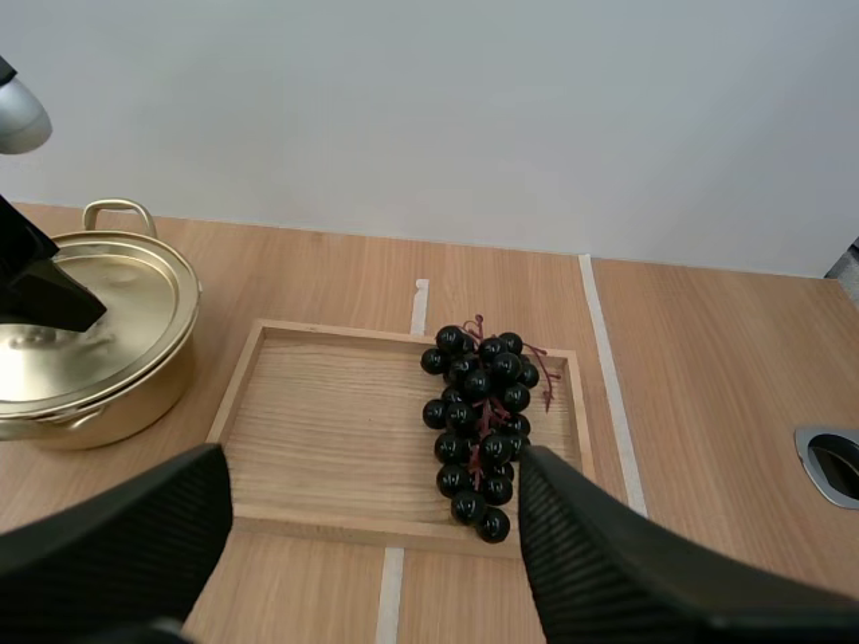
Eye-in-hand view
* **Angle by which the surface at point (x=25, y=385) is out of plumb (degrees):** 84
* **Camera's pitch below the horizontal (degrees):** 47
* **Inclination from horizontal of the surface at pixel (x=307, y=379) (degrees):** 0
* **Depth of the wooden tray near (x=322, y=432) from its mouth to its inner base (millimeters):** 15
